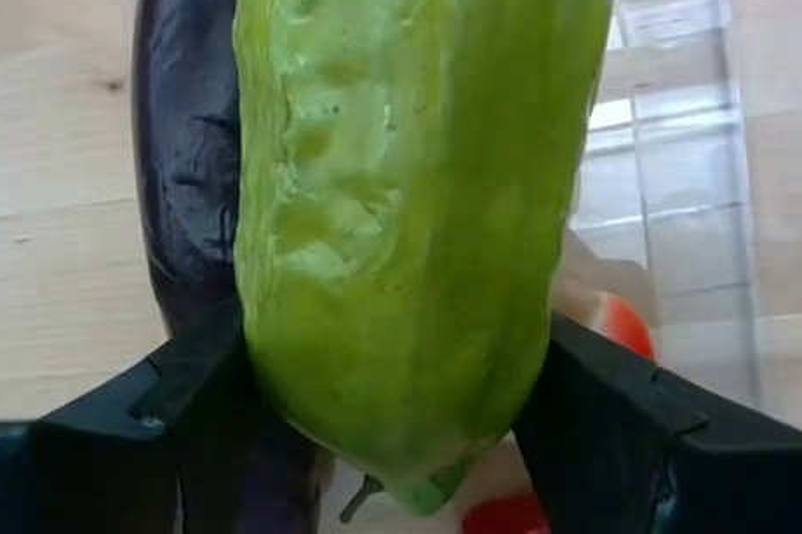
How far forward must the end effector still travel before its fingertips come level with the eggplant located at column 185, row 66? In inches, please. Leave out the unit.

0.5

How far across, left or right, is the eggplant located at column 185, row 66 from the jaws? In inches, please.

left by 1.4

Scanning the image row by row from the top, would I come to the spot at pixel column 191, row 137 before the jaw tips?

yes

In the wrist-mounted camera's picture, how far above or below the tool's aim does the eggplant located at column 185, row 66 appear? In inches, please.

up by 1.9

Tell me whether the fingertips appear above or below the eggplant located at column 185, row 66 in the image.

below

